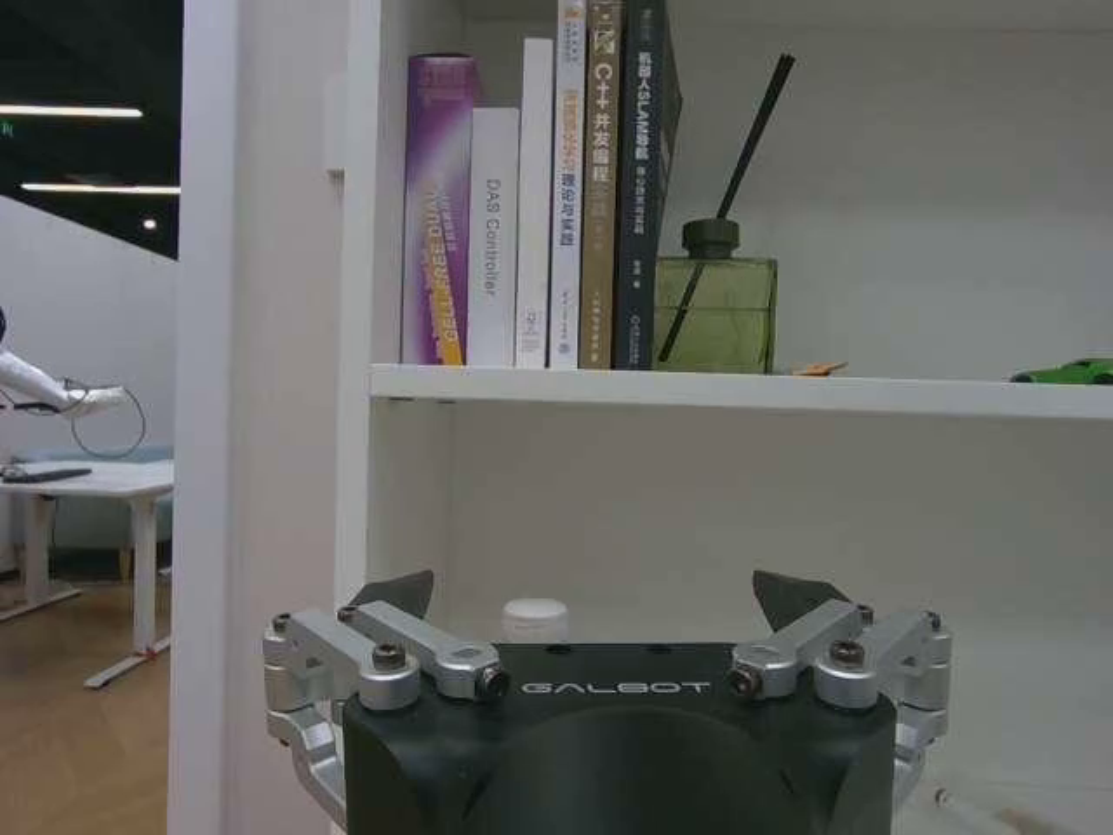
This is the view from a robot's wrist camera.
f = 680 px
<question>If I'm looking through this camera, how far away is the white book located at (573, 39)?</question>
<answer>It's about 423 mm away.</answer>
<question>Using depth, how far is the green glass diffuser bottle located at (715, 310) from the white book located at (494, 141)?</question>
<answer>Close to 188 mm.</answer>
